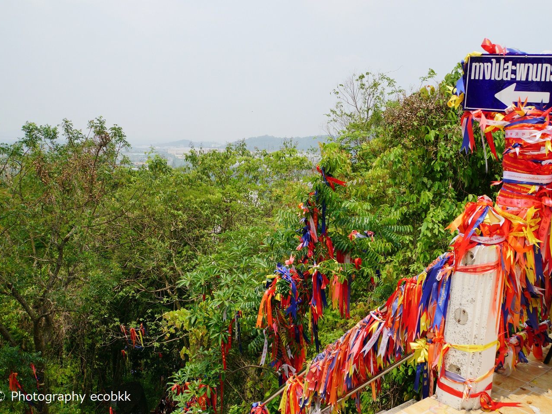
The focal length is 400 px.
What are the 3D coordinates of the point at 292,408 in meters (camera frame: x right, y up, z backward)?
(0.13, -1.56, -3.12)

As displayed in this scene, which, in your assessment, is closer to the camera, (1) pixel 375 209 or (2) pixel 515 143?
(2) pixel 515 143

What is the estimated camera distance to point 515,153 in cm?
207

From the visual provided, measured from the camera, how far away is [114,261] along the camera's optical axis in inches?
337

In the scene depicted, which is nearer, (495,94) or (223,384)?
(495,94)

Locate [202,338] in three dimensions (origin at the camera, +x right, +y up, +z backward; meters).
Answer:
(-1.12, -2.01, -6.21)

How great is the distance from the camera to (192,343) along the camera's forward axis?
6.73 meters

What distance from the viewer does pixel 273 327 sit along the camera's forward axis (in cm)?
371

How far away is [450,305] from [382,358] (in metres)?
0.63

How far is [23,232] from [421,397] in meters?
6.58

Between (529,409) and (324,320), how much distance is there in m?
4.12

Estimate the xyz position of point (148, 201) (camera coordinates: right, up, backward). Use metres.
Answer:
(-2.80, 0.13, -8.92)

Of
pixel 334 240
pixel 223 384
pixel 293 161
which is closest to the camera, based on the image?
pixel 334 240

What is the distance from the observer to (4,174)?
27.1 ft

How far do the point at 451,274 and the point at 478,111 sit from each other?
0.92 meters

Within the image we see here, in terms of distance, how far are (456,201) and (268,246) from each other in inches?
86.1

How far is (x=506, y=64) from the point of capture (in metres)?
2.08

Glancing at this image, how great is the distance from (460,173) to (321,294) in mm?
2120

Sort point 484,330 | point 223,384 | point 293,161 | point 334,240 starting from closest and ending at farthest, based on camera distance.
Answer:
point 484,330 < point 334,240 < point 223,384 < point 293,161

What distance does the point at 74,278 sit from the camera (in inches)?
313

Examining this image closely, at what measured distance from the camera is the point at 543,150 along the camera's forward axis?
6.55ft

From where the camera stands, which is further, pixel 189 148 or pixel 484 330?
pixel 189 148

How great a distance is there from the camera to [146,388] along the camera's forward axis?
482 inches
